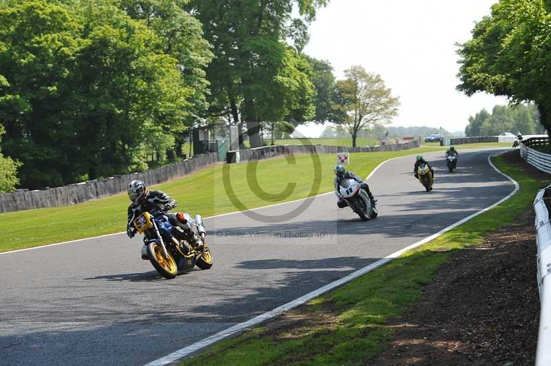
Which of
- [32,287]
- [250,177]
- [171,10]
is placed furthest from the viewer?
[171,10]

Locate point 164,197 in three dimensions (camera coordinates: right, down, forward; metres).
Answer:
(-1.91, 0.26, 11.32)

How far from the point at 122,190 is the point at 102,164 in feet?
40.3

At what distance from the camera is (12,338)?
23.7 ft

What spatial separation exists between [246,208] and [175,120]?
29.0 meters

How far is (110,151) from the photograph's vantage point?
49.5m

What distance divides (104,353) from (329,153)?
61.6 meters

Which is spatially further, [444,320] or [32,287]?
[32,287]

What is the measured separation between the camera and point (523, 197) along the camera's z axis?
2262 centimetres

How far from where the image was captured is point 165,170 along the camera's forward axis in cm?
4316

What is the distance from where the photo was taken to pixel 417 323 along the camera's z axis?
680 cm

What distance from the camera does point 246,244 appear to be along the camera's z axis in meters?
14.9

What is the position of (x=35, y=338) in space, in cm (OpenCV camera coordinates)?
(-264, 171, 723)

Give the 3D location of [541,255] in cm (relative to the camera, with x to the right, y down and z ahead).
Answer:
(204, 56, 502)

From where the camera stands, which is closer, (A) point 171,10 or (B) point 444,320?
(B) point 444,320

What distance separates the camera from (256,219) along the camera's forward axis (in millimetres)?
20969

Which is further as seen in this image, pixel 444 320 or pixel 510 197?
pixel 510 197

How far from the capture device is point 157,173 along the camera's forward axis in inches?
1655

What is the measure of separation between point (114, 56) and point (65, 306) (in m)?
41.2

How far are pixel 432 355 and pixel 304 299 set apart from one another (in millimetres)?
3407

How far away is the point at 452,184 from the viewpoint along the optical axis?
3162cm

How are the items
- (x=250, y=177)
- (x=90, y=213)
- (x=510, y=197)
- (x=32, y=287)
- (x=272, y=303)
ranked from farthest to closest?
(x=250, y=177), (x=90, y=213), (x=510, y=197), (x=32, y=287), (x=272, y=303)

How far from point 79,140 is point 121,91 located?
4.99 meters
